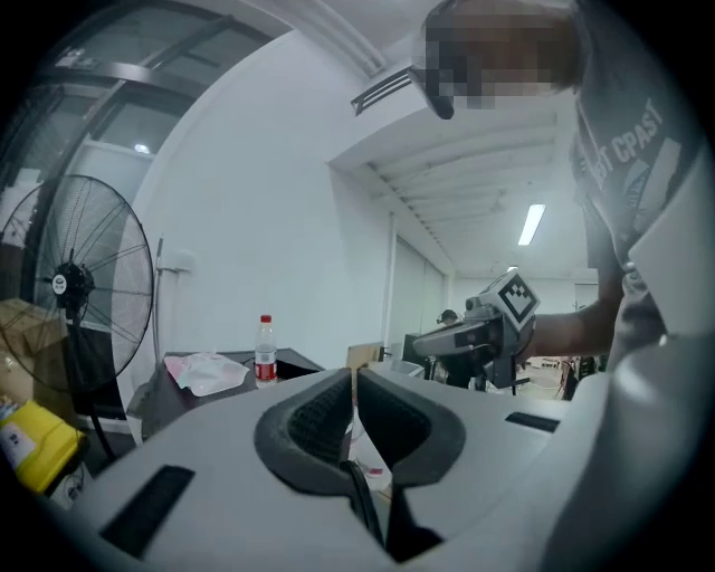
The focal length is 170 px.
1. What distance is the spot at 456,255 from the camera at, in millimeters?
Along the camera's viewing axis, the spot at 456,255 is 3758mm out.
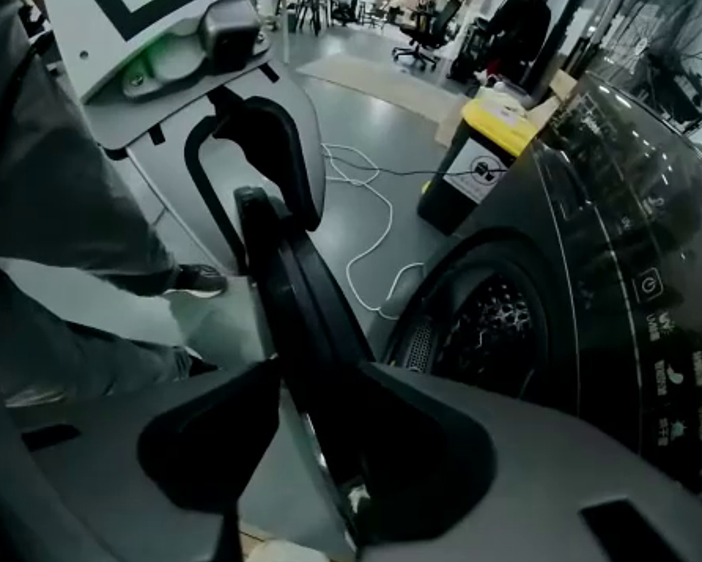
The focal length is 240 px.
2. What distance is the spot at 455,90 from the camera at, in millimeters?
Along the camera's viewing axis, the spot at 455,90 is 2295mm out.
